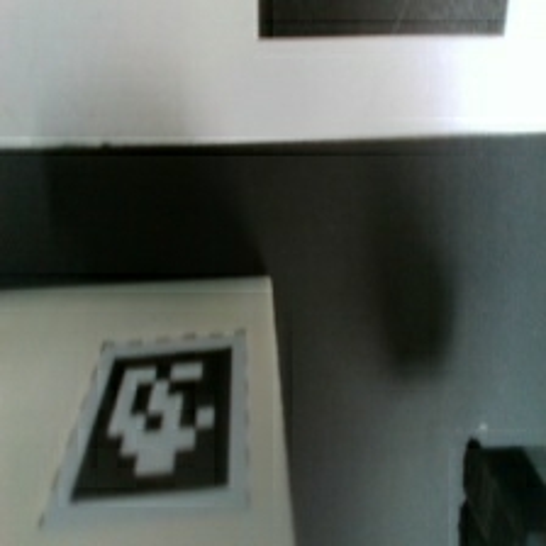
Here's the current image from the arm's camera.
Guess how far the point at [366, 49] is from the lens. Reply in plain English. Depth: 7.4 cm.
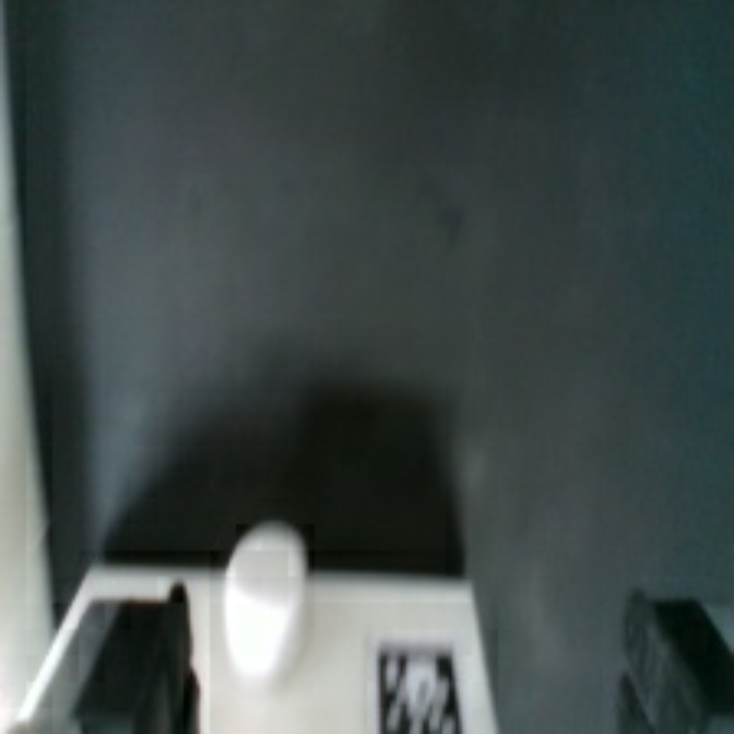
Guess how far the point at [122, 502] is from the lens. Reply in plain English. Depth: 16.0 cm.
